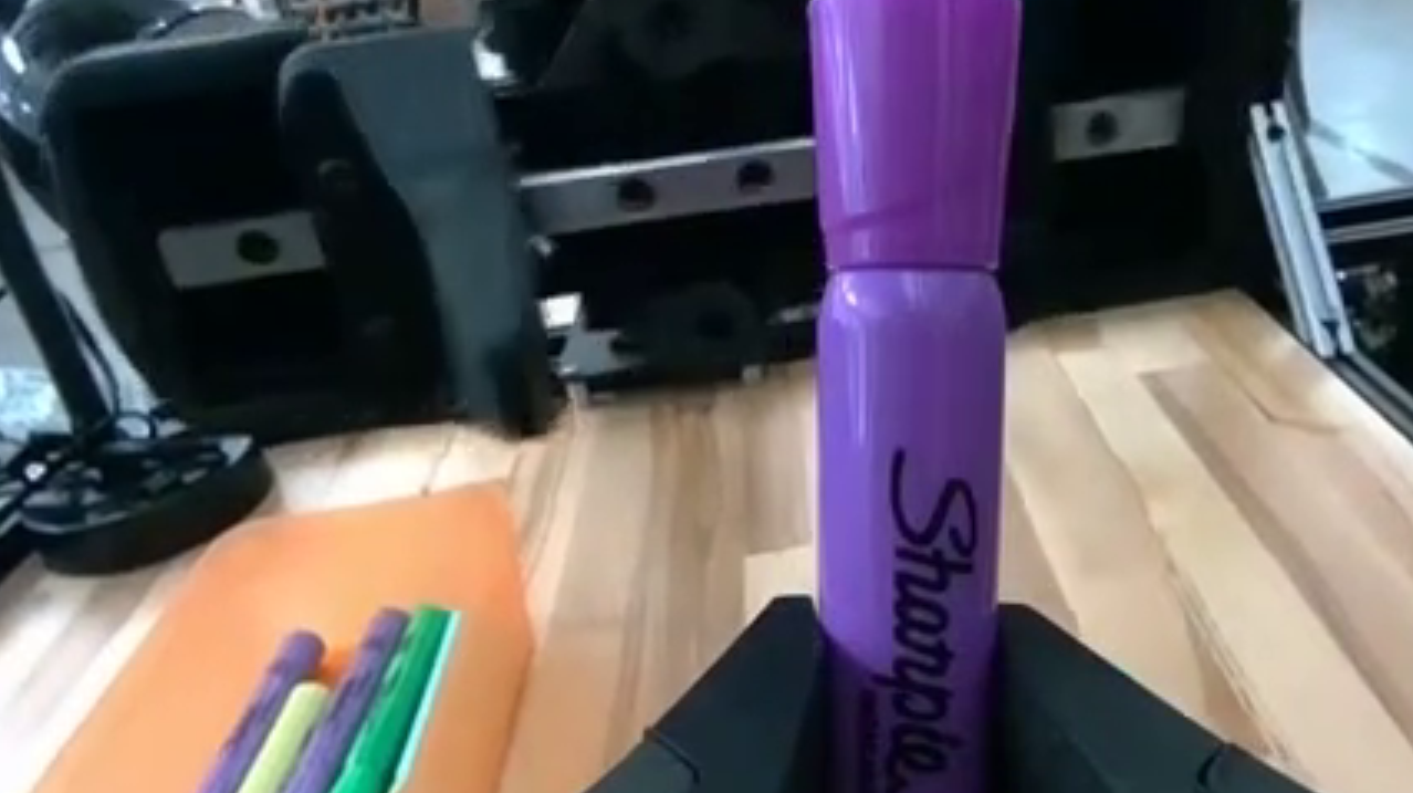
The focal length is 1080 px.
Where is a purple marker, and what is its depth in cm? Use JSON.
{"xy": [910, 532], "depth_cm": 8.8}
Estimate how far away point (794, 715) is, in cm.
7.9
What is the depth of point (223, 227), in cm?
17.0
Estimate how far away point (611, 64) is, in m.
0.178
